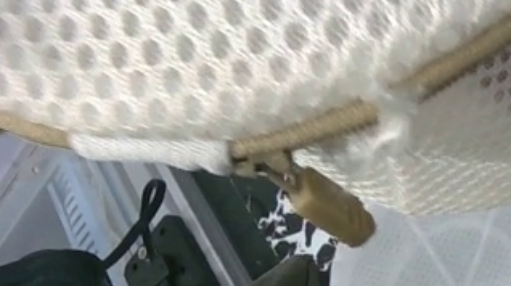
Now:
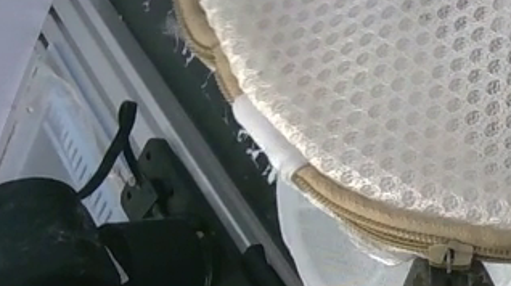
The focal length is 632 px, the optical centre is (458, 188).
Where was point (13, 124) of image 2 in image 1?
[12, 181]
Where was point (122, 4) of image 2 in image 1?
hidden
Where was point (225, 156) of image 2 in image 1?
[242, 240]
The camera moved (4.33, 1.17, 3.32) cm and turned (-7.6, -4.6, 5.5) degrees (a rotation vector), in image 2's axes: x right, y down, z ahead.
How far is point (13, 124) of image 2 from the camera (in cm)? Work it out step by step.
In image 1: (12, 181)
Lens distortion: too large to triangulate
Depth by eye: about 60.9 cm
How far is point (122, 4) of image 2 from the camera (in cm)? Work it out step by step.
In image 1: hidden, so can't triangulate
Depth by eye: about 51.3 cm
